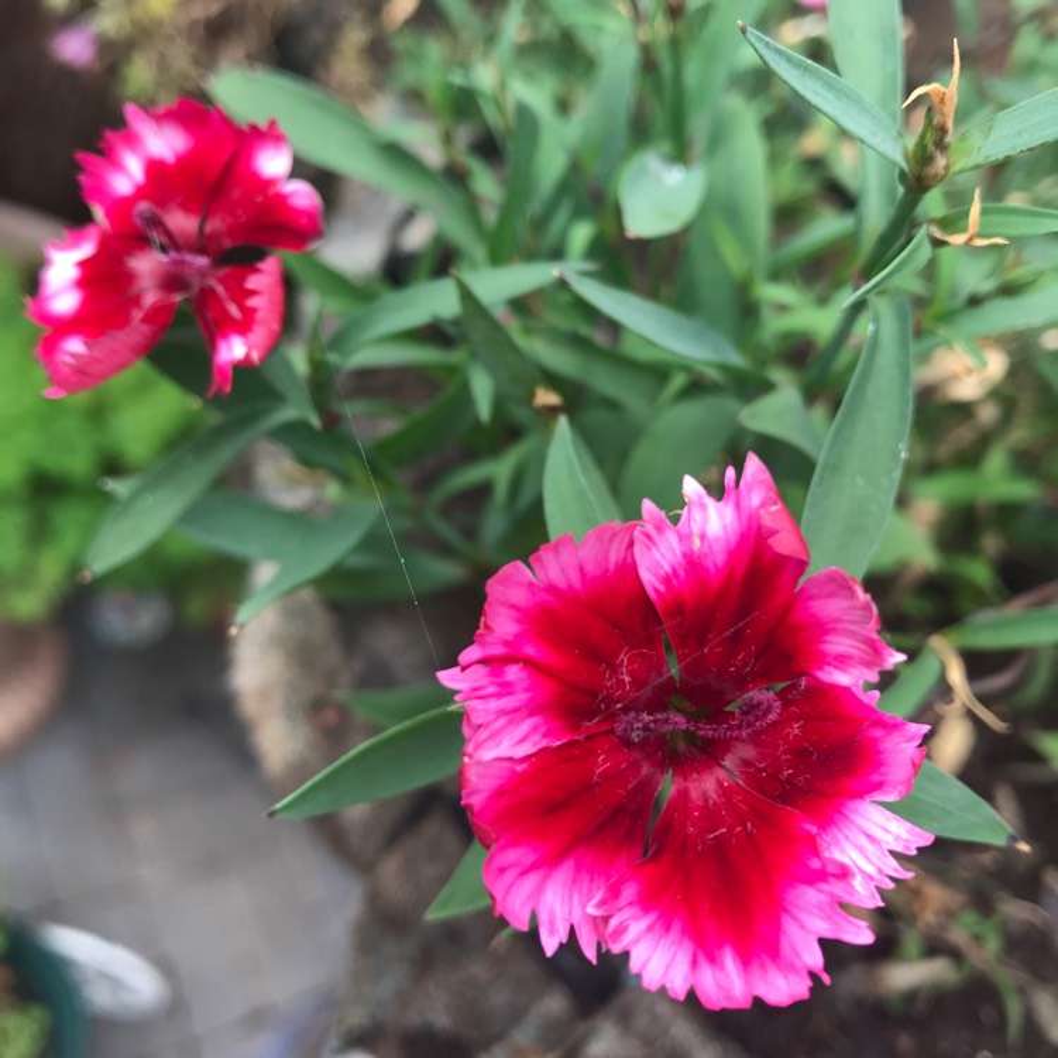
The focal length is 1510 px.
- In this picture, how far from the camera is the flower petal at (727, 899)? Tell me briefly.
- It's about 0.13 meters away.
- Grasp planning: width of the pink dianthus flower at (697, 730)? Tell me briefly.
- Probably around 0.04 meters.
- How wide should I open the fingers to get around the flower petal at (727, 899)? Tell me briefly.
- Best guess: 0.02 meters.
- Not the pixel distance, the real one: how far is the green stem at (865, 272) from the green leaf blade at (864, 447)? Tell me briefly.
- Looks like 0.02 meters.
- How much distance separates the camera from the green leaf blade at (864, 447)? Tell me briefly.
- It's about 0.14 meters away.
